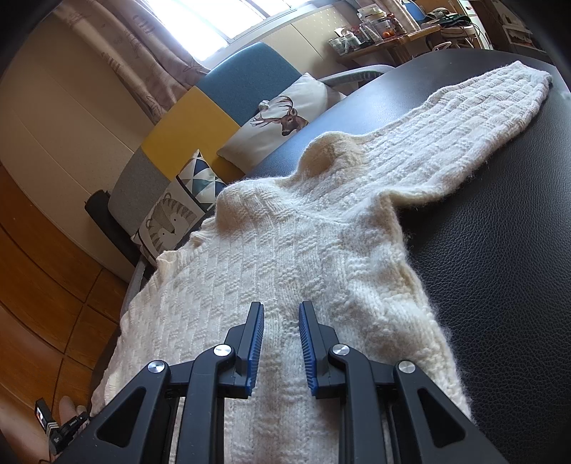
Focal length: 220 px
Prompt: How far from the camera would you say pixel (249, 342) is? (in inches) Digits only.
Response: 3.5

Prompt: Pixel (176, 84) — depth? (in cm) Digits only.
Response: 73.9

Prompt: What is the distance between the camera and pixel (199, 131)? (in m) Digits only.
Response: 0.774

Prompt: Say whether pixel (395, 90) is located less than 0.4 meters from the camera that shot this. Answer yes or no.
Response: yes

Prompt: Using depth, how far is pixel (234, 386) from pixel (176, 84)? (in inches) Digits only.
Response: 46.4

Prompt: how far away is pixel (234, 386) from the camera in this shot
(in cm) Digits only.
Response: 6.6

